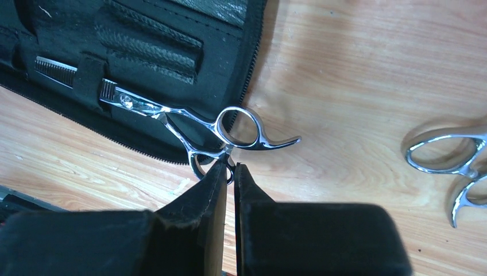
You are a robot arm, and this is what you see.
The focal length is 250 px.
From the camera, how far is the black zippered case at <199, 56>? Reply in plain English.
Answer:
The image puts the black zippered case at <199, 56> at a depth of 0.122 meters.
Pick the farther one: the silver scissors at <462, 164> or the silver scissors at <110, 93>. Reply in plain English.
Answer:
Depth comparison of the silver scissors at <462, 164> and the silver scissors at <110, 93>: the farther is the silver scissors at <110, 93>.
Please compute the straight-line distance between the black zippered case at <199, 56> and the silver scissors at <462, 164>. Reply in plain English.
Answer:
The Euclidean distance from the black zippered case at <199, 56> to the silver scissors at <462, 164> measures 0.137 meters.
